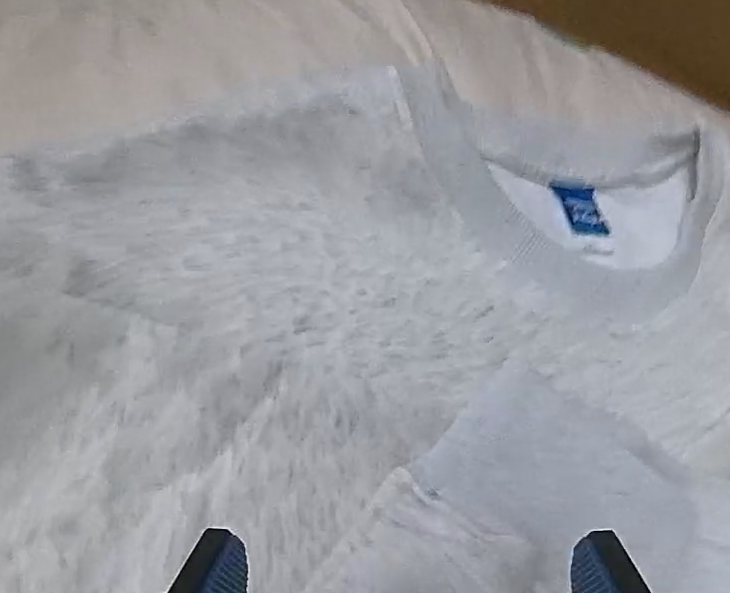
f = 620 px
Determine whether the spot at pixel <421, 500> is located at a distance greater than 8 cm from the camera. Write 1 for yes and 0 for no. 1
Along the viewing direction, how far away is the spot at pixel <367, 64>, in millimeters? roughly 265 mm
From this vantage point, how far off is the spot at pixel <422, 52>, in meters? roughly 0.279 m
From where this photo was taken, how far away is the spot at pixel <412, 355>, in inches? roughly 8.8 in
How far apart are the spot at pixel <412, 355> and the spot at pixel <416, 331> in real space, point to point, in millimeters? roughly 10 mm
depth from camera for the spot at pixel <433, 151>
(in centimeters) roughly 26.0 cm
